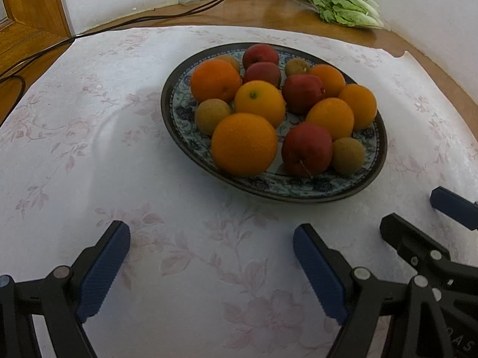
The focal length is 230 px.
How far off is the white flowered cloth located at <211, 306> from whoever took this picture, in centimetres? The depth is 9.5 centimetres.
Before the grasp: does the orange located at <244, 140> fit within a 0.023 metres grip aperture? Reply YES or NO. NO.
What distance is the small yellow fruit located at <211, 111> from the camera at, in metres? 0.138 metres.
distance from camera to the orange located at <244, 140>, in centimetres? The depth is 11.2 centimetres.
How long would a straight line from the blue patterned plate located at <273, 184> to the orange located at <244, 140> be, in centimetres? roughly 3.3 centimetres
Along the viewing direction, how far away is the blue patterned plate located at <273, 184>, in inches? 4.9 inches or so.
